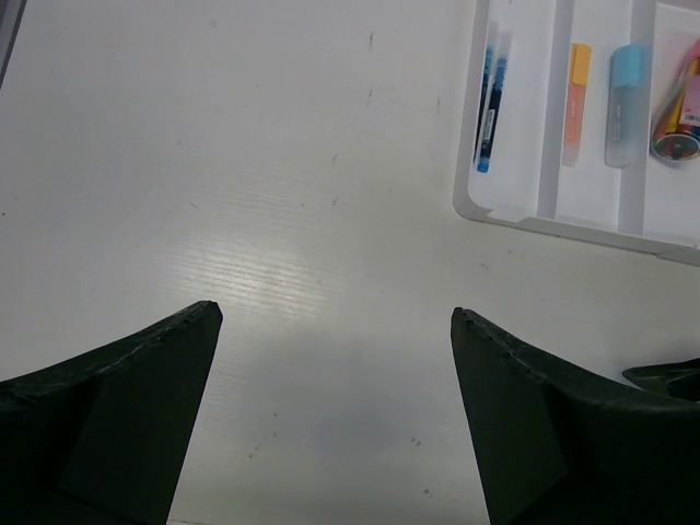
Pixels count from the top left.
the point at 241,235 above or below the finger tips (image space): above
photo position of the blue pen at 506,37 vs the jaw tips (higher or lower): higher
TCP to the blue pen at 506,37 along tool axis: 0.348 m
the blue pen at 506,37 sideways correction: right 0.154 m
